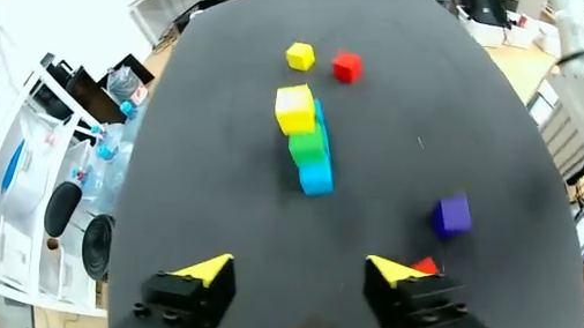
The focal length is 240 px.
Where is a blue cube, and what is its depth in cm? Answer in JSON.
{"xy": [316, 177], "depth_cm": 24.1}
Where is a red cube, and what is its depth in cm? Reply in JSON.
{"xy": [347, 64], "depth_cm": 31.1}
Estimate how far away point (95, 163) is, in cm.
96.8
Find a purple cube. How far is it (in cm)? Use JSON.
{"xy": [453, 220], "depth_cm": 18.9}
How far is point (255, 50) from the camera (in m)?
0.429
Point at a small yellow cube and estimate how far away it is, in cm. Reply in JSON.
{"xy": [293, 102], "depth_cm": 21.4}
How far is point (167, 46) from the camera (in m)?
2.265
